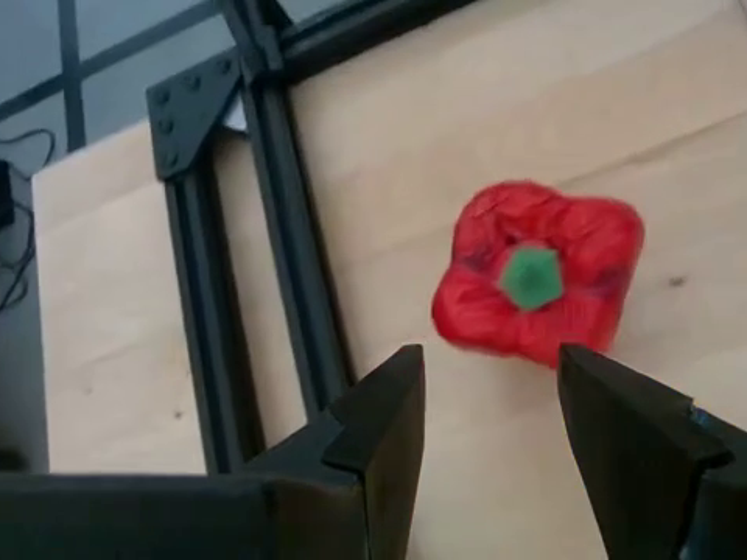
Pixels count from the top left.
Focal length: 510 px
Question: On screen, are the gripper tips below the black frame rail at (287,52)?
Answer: Yes.

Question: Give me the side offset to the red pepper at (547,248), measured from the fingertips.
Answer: That's 2.4 cm right.

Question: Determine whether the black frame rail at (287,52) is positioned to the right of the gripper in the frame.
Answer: no

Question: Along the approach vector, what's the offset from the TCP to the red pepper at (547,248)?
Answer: 6.1 cm or so.

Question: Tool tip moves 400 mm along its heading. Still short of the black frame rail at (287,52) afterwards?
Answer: no

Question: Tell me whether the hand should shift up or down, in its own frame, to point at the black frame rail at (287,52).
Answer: It's up.

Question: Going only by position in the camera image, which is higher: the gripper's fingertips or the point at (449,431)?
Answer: In the camera image, the gripper's fingertips appear higher than the point at (449,431).

